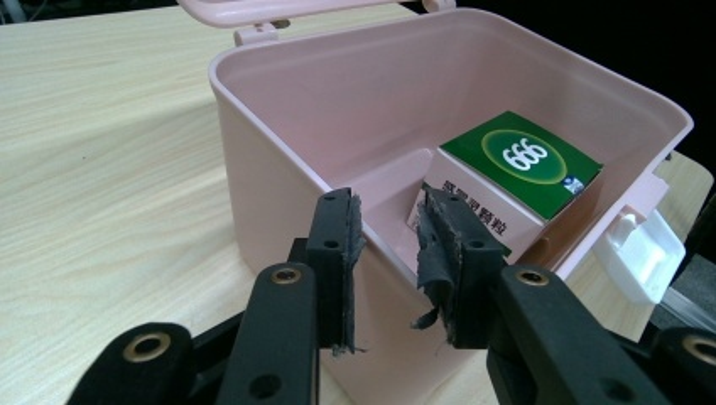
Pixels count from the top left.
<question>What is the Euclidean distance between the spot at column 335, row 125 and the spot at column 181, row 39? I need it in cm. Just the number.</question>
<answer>29.3</answer>
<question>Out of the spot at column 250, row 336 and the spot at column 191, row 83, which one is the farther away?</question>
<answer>spot at column 191, row 83</answer>
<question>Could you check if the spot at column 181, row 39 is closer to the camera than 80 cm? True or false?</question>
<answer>True.</answer>
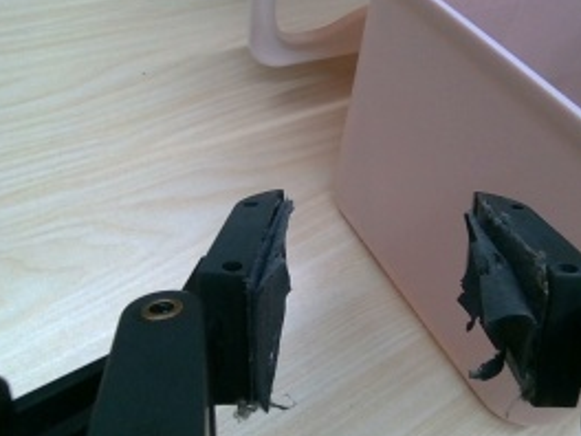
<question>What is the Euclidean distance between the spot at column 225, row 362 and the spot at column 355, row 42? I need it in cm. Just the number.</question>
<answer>26.3</answer>
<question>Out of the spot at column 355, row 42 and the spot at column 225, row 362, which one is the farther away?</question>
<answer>spot at column 355, row 42</answer>
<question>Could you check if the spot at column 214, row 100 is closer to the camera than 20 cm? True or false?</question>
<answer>False.</answer>
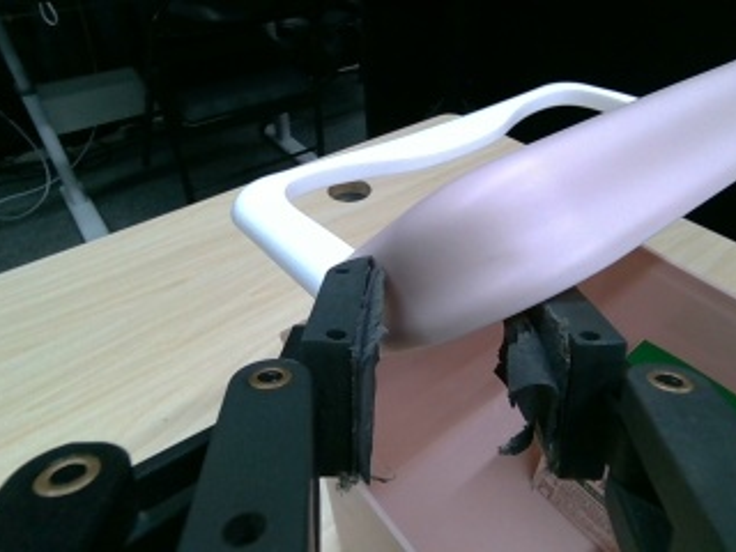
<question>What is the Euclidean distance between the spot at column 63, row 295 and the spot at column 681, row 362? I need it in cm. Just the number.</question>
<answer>47.9</answer>
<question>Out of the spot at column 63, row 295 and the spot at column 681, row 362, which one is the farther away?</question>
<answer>spot at column 63, row 295</answer>
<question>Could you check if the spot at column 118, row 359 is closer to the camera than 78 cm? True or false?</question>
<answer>True.</answer>
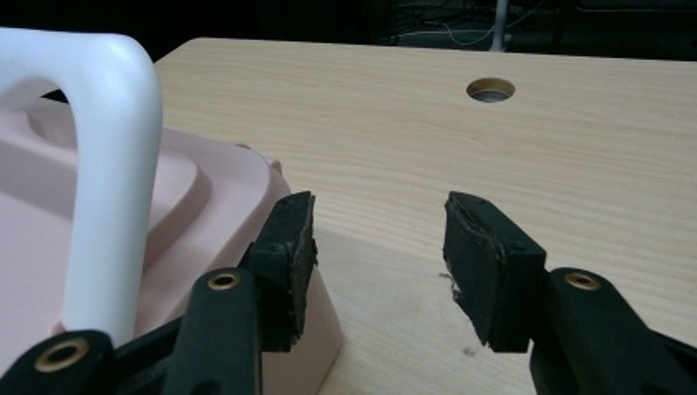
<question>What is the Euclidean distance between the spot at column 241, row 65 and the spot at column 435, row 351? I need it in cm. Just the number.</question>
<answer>48.4</answer>
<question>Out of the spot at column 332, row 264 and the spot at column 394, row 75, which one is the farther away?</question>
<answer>spot at column 394, row 75</answer>
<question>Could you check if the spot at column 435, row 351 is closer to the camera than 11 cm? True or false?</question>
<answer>False.</answer>
